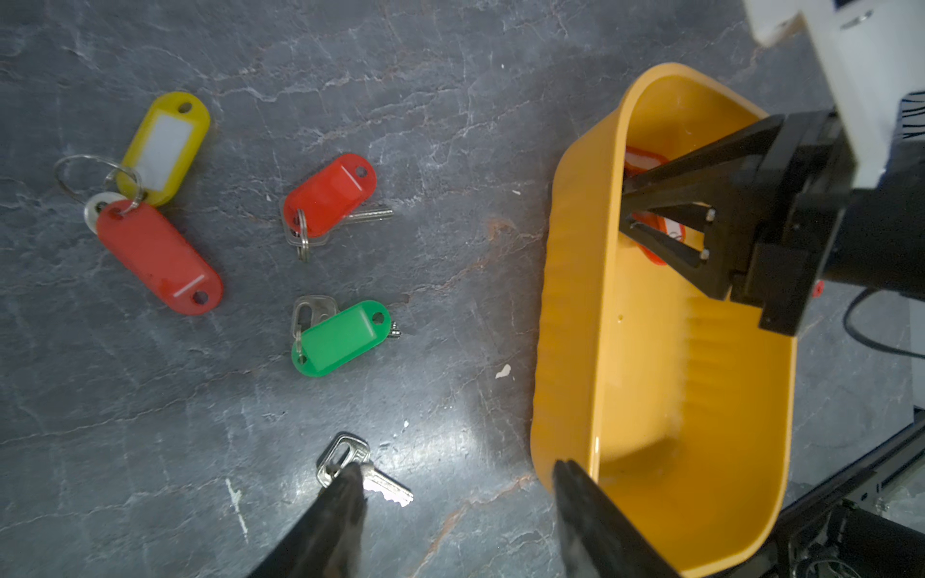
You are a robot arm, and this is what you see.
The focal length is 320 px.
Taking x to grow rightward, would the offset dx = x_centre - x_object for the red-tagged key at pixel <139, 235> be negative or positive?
positive
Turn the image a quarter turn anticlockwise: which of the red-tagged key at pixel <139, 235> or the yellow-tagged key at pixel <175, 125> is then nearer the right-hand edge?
the red-tagged key
